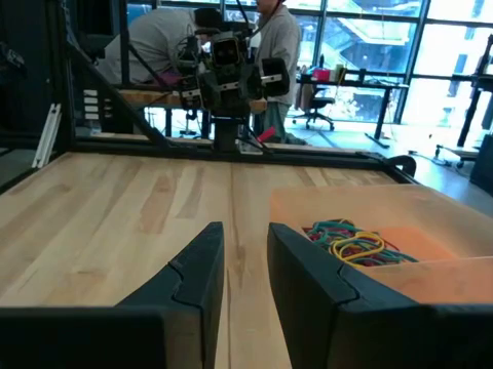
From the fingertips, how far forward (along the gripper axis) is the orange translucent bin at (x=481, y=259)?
0.171 m
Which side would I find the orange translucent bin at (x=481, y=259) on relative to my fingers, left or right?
right
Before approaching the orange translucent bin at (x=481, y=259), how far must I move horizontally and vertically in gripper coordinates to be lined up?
right 0.234 m / down 0.121 m
